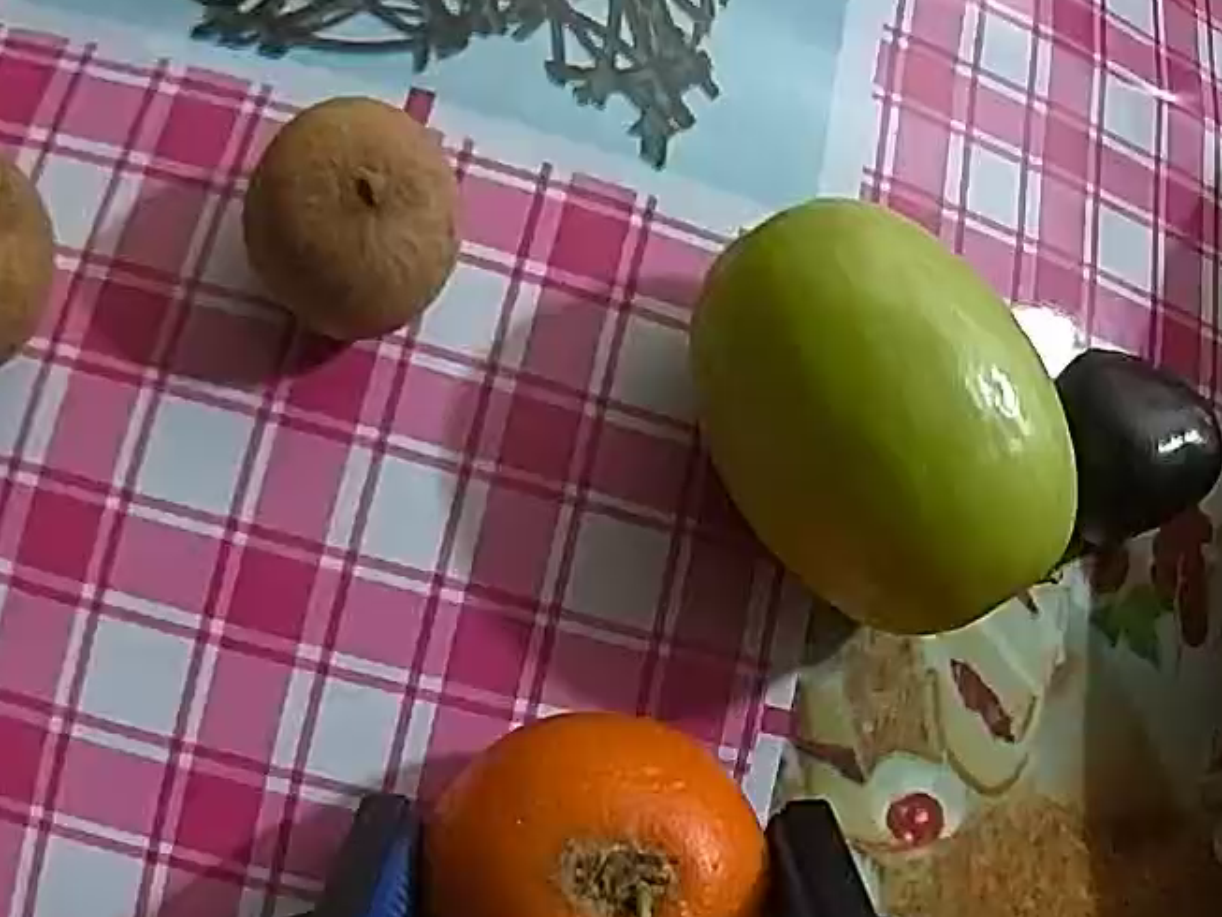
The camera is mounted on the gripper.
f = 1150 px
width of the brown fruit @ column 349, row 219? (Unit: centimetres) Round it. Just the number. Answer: 2
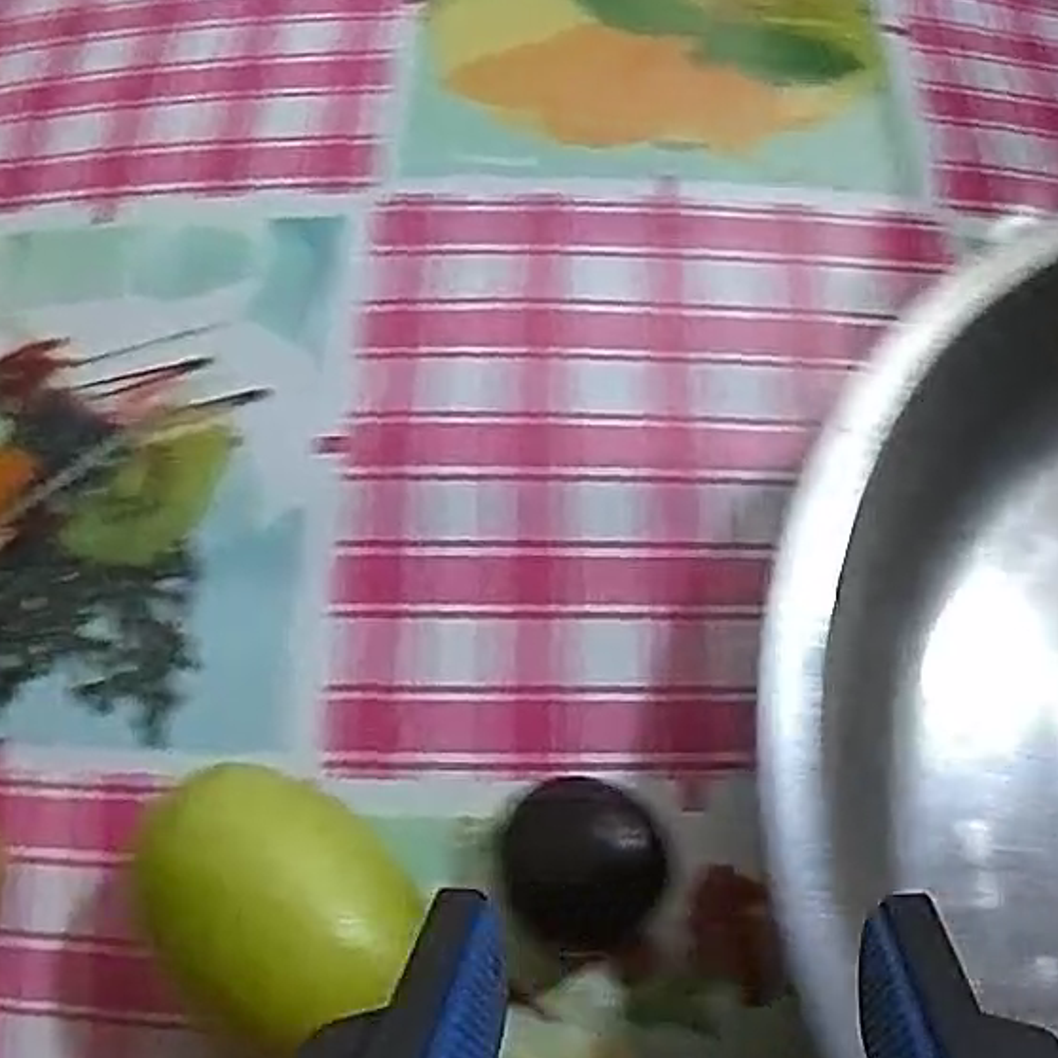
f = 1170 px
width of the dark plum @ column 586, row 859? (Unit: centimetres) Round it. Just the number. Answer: 3
